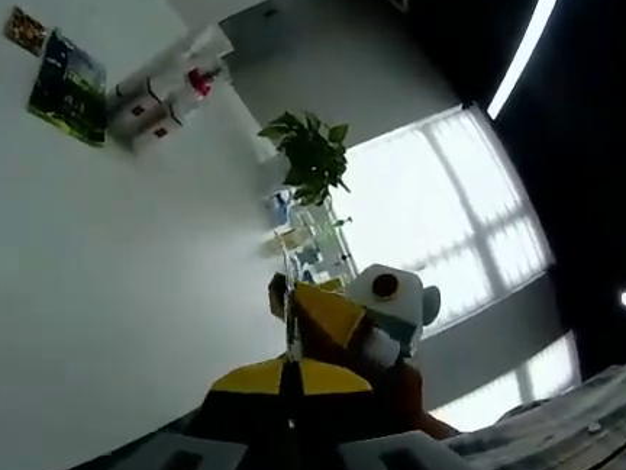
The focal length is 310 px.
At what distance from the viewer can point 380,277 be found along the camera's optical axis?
0.270 metres

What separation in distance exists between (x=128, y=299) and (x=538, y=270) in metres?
2.986

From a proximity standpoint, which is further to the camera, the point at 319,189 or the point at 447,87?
the point at 447,87

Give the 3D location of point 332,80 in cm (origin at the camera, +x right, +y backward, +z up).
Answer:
(21.1, -268.7, 147.9)

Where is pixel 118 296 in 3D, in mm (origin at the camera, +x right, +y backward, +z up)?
(-183, -245, -61)

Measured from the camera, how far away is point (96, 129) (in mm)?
275

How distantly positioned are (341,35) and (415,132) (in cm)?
134.1

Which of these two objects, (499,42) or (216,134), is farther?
(499,42)

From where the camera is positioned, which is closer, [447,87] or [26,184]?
[26,184]

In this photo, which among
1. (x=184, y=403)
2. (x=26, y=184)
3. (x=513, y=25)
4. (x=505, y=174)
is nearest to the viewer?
(x=26, y=184)

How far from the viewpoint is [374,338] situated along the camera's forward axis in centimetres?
18.1

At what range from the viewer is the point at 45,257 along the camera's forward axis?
172 millimetres

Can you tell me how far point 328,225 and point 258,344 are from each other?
1.012 meters

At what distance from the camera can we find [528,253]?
225.9 centimetres

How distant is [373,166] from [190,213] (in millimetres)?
2307

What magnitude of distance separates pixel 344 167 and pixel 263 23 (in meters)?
2.846

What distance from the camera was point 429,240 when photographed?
7.963 ft

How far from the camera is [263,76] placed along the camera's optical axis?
2781mm

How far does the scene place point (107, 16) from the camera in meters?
0.343

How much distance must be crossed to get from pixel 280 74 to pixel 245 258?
8.837ft

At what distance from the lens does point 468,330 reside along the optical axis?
2259 millimetres

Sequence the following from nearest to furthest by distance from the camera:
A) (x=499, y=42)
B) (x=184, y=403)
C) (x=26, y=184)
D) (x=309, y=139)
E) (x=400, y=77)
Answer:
(x=26, y=184) → (x=184, y=403) → (x=309, y=139) → (x=499, y=42) → (x=400, y=77)

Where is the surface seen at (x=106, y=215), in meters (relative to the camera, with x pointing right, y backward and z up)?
(-0.213, -0.266, 0.018)
